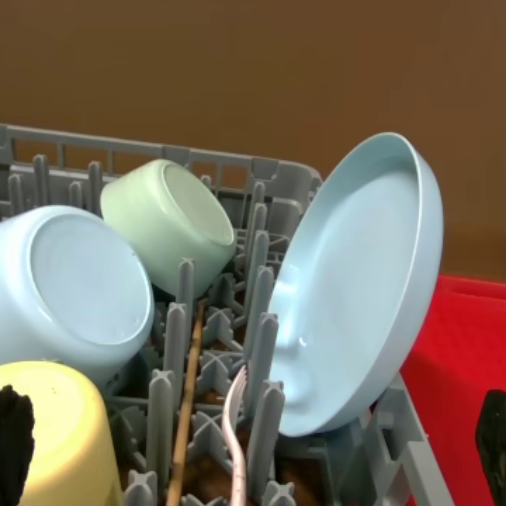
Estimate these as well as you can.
side-to-side offset of the yellow cup at pixel <58, 420> from fingertips
Answer:
Left 2.6 in
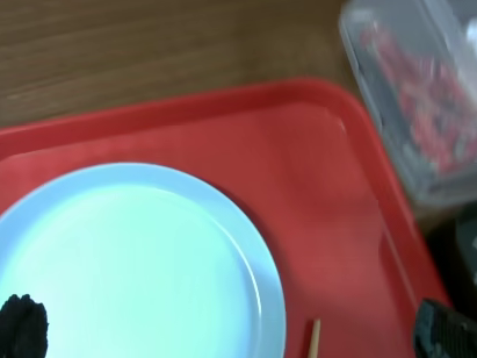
side-to-side offset of the plate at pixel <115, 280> from fingertips
Answer:
Left 2.7 in
